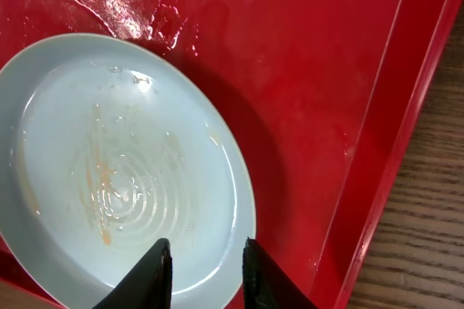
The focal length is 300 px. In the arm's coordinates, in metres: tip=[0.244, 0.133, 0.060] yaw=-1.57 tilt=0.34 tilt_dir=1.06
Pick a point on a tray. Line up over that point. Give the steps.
Tray: pixel (307, 55)
Going straight down, the gripper lands at: (243, 182)
Error right in the image ≈ 0.026 m
Error up in the image ≈ 0.063 m
Image right, in the arm's axes = (cos(yaw), sin(yaw)) = (cos(-1.57), sin(-1.57)) = (0.001, -1.000)
Image up, in the arm's axes = (-sin(yaw), cos(yaw)) = (1.000, 0.001)
Move = error right × image right + error up × image up = 0.026 × (0.001, -1.000) + 0.063 × (1.000, 0.001) = (0.063, -0.026) m
Target = tip + move = (0.244, 0.133) + (0.063, -0.026) = (0.307, 0.107) m
Length of the move = √(0.063² + (-0.026)²) = 0.068 m
Lined up to begin with (within 0.02 m)? 0.068 ≥ 0.02, so no
